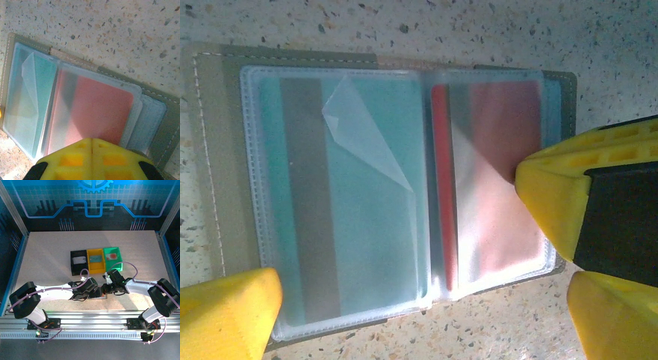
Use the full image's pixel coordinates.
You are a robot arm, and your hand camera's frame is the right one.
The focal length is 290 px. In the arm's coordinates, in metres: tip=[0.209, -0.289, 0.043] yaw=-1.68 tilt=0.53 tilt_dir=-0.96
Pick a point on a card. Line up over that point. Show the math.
Card: pixel (501, 143)
Spot straight below the gripper: (399, 260)
Gap right in the picture ~ 0.045 m
Gap up in the picture ~ 0.046 m
Picture right, in the arm's axes = (cos(yaw), sin(yaw)) = (cos(-1.68), sin(-1.68)) = (-0.109, -0.994)
Picture up, in the arm's axes = (-sin(yaw), cos(yaw)) = (0.994, -0.109)
Move = gap right * picture right + gap up * picture up = 0.045 * (-0.109, -0.994) + 0.046 * (0.994, -0.109) = (0.041, -0.050) m
Target = tip + move = (0.209, -0.289) + (0.041, -0.050) = (0.250, -0.339) m
Length of the move = sqrt(0.041**2 + (-0.050)**2) = 0.065 m
Lined up before the move (within 0.02 m)? 0.065 >= 0.02, so no
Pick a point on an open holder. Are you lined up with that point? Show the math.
Open holder: pixel (225, 150)
Spot straight below the gripper: (399, 260)
Gap right in the picture ~ -0.056 m
Gap up in the picture ~ 0.044 m
Picture right, in the arm's axes = (cos(yaw), sin(yaw)) = (cos(-1.68), sin(-1.68)) = (-0.109, -0.994)
Picture up, in the arm's axes = (-sin(yaw), cos(yaw)) = (0.994, -0.109)
Move = gap right * picture right + gap up * picture up = -0.056 * (-0.109, -0.994) + 0.044 * (0.994, -0.109) = (0.050, 0.051) m
Target = tip + move = (0.209, -0.289) + (0.050, 0.051) = (0.259, -0.238) m
Length of the move = sqrt(0.050**2 + 0.051**2) = 0.071 m
Lined up (within 0.02 m)? 0.071 >= 0.02, so no
